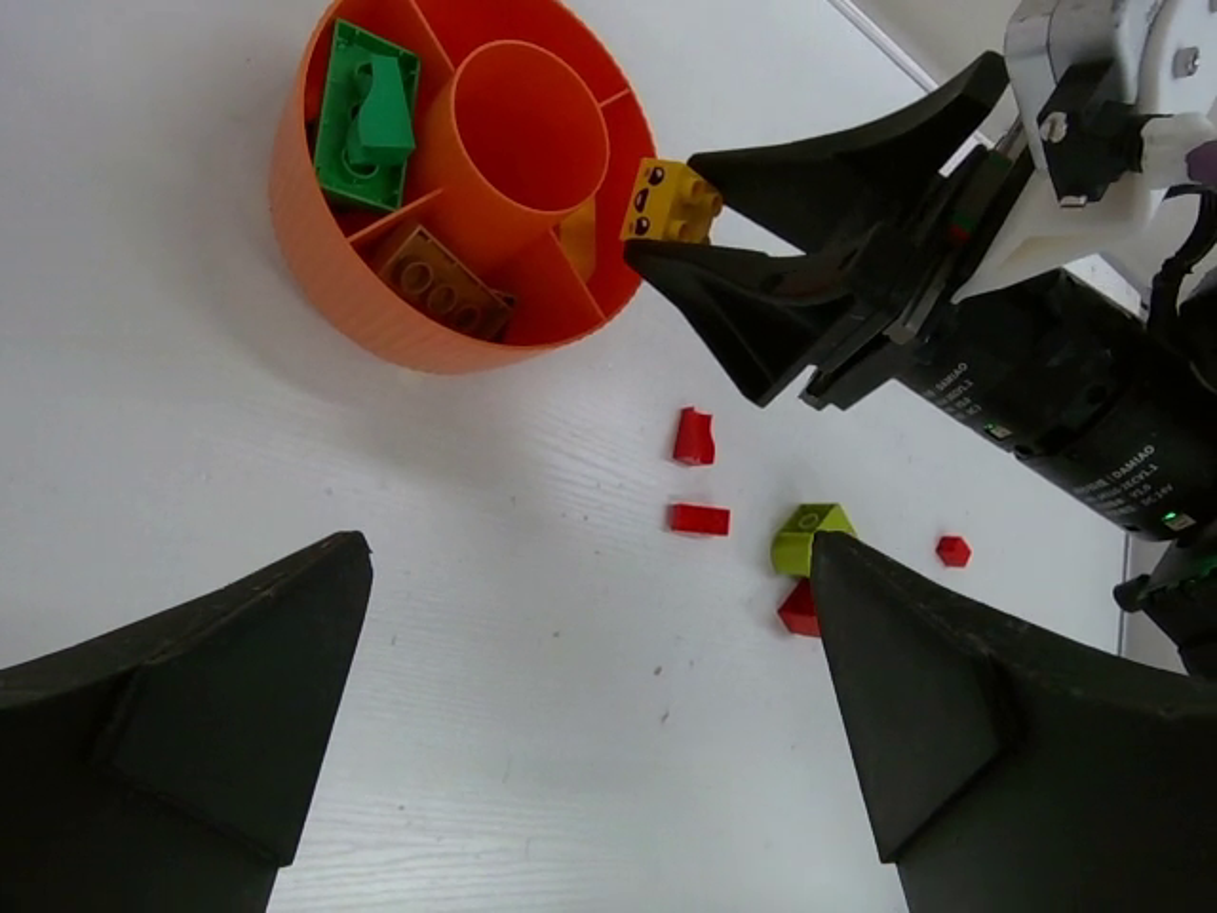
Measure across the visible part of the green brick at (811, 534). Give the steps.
True size ≈ 5.5 cm
Opposite edges: (774, 568), (841, 509)
Apparent size = sqrt((841 - 774)^2 + (568 - 509)^2) = 89 px
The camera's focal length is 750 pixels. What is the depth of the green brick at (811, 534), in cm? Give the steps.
Distance from the camera = focal length * true size / apparent size = 750 * 5.5 / 89 = 46.3 cm
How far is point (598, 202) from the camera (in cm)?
32.4
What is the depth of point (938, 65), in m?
0.608
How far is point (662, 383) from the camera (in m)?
0.431
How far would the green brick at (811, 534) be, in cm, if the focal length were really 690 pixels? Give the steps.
Distance from the camera = focal length * true size / apparent size = 690 * 5.5 / 89 = 42.6 cm
